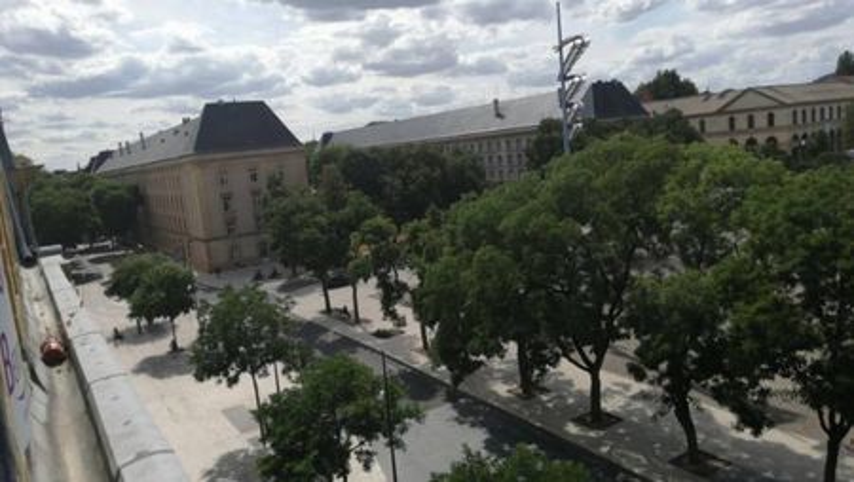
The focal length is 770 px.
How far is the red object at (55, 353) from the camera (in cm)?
652.0
